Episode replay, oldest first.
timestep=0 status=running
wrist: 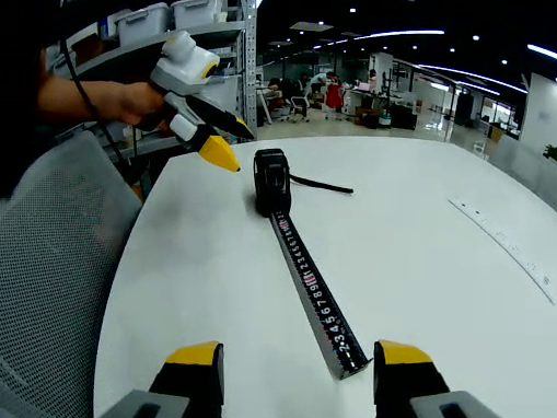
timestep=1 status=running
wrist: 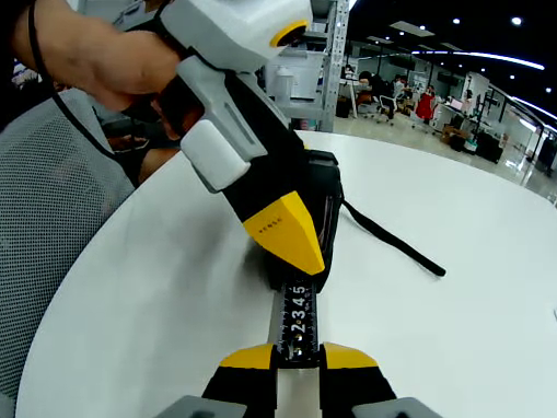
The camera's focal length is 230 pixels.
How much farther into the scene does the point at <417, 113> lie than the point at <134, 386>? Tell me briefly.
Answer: Just about 3862 millimetres.
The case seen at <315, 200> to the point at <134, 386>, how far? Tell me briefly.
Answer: Looks like 173 millimetres.
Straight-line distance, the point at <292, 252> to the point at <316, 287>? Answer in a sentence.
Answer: They're about 42 millimetres apart.
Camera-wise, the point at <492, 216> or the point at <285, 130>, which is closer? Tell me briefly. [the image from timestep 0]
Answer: The point at <492, 216>, it seems.
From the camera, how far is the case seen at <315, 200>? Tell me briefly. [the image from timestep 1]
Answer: Roughly 137 millimetres from the viewpoint.
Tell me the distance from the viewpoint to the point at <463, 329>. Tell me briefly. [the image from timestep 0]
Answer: Somewhere near 157 millimetres.
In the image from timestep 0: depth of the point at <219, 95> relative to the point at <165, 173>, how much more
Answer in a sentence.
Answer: It's 613 millimetres farther away.
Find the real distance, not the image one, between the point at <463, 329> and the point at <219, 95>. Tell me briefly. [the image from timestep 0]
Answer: Just about 1344 millimetres.
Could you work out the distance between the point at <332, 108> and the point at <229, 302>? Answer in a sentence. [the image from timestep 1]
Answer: They're about 903 millimetres apart.
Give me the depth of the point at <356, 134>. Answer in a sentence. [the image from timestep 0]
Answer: It's about 3679 millimetres away.
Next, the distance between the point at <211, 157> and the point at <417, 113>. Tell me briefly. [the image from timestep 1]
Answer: 5247 millimetres
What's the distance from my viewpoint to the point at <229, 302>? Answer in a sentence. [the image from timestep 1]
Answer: It's about 157 millimetres away.
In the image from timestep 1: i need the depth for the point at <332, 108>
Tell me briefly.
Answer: 876 millimetres.
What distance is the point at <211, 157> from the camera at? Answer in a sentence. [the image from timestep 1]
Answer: It's about 103 millimetres away.
